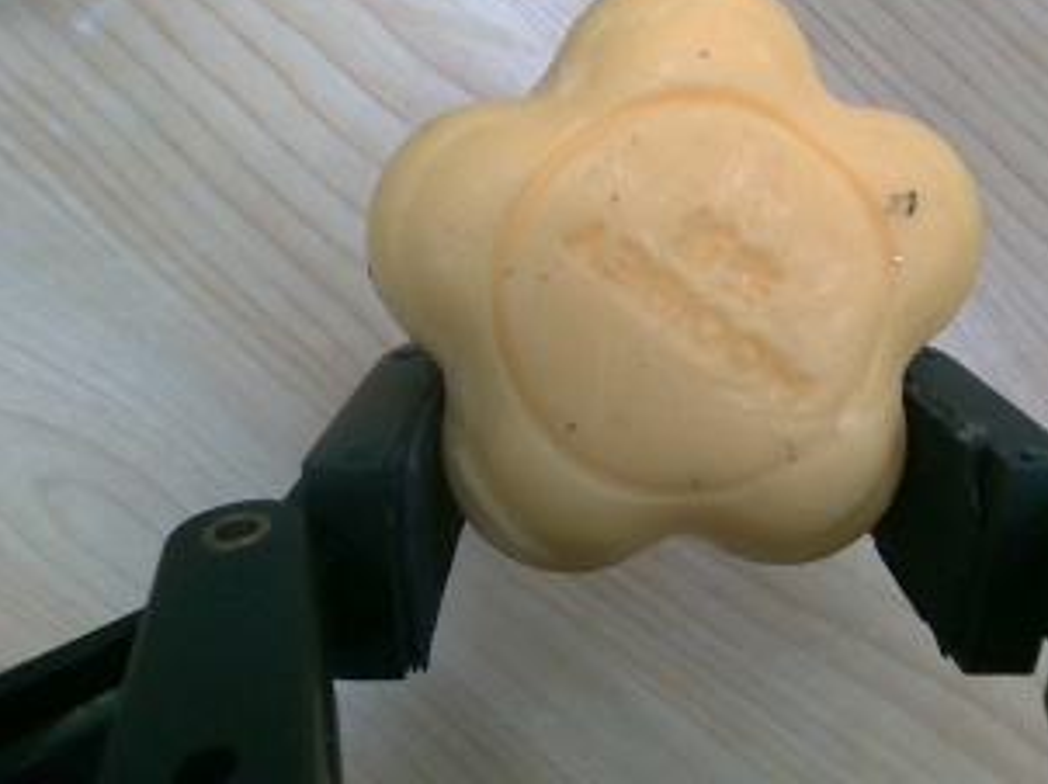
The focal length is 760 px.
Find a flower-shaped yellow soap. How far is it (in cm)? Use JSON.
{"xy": [674, 237], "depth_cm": 6.7}
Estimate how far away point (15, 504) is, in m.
0.15
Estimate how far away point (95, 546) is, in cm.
14.9
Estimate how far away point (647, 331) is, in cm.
6.9
